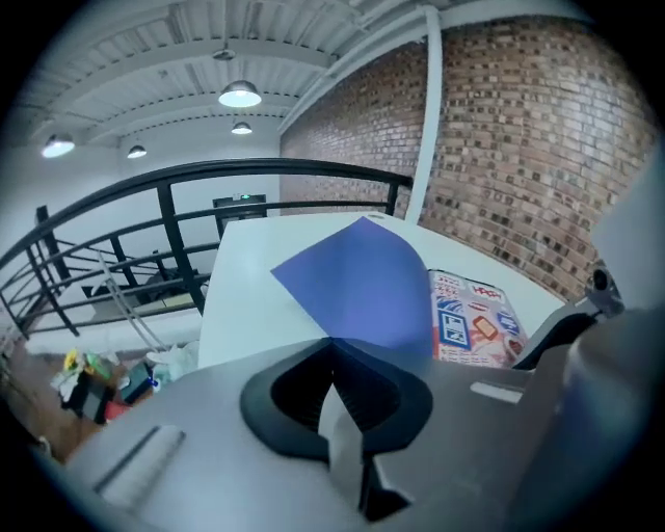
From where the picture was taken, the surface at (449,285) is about 8 inches away.
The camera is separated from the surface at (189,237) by 135 inches.
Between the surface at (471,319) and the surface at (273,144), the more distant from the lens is the surface at (273,144).
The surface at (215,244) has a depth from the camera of 30 inches.
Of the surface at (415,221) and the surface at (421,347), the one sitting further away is the surface at (415,221).
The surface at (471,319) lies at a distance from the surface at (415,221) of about 42 inches.
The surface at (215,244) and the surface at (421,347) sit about 40 inches from each other.
